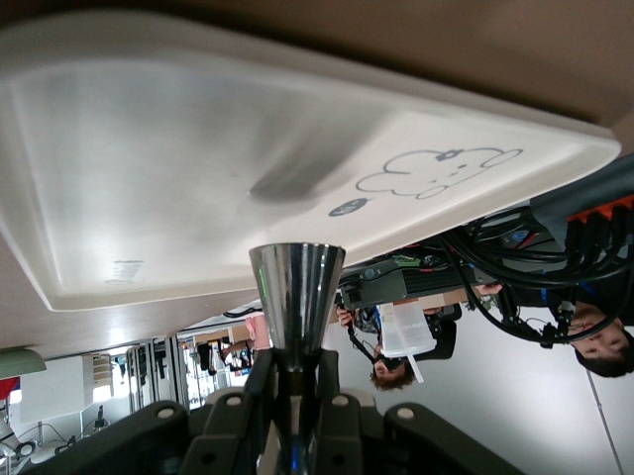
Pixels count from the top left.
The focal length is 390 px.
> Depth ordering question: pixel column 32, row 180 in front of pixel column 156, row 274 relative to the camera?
yes
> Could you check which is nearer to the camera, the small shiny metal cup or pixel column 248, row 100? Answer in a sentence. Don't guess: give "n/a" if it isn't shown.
Between the small shiny metal cup and pixel column 248, row 100, the lens is nearest to pixel column 248, row 100.
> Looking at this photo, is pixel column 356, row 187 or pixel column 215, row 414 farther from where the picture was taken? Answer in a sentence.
Checking pixel column 356, row 187 against pixel column 215, row 414, the farther from the camera turns out to be pixel column 356, row 187.
